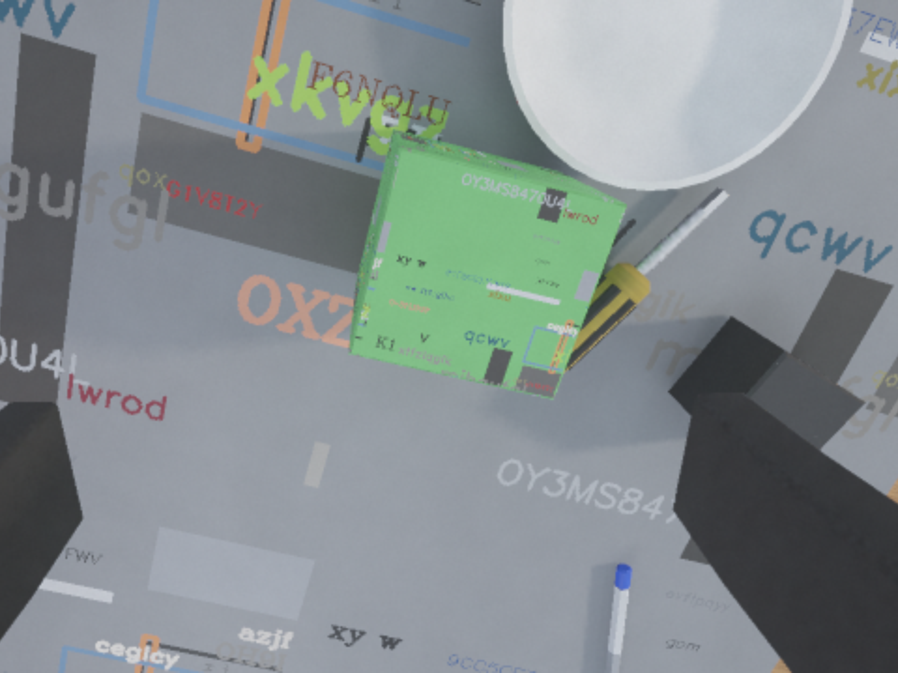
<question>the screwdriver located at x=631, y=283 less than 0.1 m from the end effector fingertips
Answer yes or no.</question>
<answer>No.</answer>
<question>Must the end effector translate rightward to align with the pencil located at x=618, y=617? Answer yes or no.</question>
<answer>Yes.</answer>
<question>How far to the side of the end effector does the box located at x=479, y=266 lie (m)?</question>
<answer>0.03 m right.</answer>
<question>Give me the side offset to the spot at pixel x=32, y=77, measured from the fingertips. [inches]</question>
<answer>5 in left.</answer>
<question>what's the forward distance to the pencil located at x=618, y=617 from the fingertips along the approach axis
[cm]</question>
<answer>16 cm.</answer>
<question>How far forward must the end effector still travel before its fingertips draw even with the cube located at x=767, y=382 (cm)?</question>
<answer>13 cm.</answer>
